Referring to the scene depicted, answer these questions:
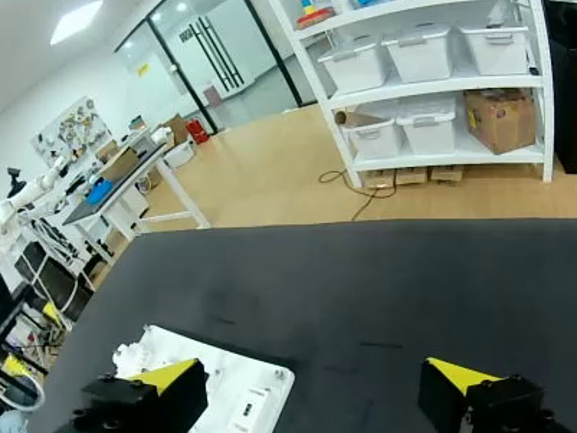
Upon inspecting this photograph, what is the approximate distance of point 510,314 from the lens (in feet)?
0.711

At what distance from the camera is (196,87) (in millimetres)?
3415

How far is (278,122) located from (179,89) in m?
1.433

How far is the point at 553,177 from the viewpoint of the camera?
109.0 centimetres

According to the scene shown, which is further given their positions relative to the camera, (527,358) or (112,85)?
(112,85)

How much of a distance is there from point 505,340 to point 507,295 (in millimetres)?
49

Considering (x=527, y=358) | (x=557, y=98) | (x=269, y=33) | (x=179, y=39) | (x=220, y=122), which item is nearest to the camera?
(x=527, y=358)

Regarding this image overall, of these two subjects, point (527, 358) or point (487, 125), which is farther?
point (487, 125)

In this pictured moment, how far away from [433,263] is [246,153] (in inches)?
107.69

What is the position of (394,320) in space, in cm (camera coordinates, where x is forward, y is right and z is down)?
(27.8, 10.6, 10.2)

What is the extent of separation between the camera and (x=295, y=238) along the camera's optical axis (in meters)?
0.459

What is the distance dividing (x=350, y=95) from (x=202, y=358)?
4.442 feet

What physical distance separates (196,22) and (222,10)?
0.347 metres

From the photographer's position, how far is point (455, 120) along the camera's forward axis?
142.9cm

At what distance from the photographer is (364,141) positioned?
154.0 centimetres

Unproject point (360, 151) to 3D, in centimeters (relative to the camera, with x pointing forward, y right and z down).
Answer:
(160.1, 38.0, -35.8)

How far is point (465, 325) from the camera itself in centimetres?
23.4

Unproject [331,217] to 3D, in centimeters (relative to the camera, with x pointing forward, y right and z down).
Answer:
(161.7, 22.9, 0.7)

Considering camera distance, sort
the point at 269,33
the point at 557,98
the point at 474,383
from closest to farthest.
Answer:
the point at 474,383 → the point at 557,98 → the point at 269,33

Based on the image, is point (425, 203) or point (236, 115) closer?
point (425, 203)

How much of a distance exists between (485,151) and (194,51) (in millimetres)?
3214

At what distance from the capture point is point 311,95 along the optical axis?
3150mm

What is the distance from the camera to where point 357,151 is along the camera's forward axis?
1681mm
